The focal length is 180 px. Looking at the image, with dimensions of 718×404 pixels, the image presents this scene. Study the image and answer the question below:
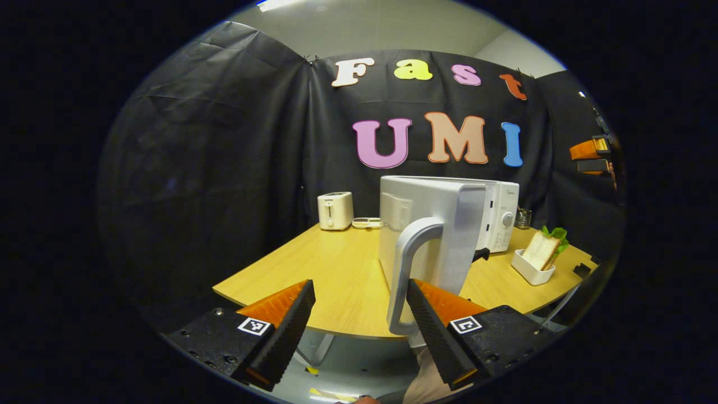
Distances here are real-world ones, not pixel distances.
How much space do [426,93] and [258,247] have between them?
1.186 metres

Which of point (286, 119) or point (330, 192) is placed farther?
point (330, 192)

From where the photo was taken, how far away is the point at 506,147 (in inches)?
26.84

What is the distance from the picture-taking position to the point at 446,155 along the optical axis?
2.575ft

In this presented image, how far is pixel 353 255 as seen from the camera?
1.658 ft

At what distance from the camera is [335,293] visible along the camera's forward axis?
1.040 feet

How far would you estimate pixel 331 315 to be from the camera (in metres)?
0.248

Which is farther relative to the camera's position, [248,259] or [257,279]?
[248,259]

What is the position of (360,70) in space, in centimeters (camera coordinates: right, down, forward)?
(1.9, -97.3, 83.6)

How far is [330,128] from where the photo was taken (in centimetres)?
93.0

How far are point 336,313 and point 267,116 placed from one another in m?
0.855

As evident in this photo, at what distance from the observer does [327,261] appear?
463mm

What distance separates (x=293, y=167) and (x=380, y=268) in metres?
0.716

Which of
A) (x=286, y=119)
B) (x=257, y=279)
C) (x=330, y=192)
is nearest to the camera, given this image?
(x=257, y=279)

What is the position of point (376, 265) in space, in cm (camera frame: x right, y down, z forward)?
(4.7, 17.8, 44.1)

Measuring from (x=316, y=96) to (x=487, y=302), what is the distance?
1312 millimetres

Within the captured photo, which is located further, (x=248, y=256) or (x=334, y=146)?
(x=334, y=146)

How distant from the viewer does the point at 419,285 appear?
0.406 feet

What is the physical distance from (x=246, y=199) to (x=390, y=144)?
725mm

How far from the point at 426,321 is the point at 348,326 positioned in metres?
0.200

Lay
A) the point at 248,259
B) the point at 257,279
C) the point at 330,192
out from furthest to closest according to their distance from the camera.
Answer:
the point at 330,192 → the point at 248,259 → the point at 257,279

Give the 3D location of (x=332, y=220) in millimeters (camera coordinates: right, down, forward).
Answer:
(-106, 76, 748)

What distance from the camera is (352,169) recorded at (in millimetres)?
936
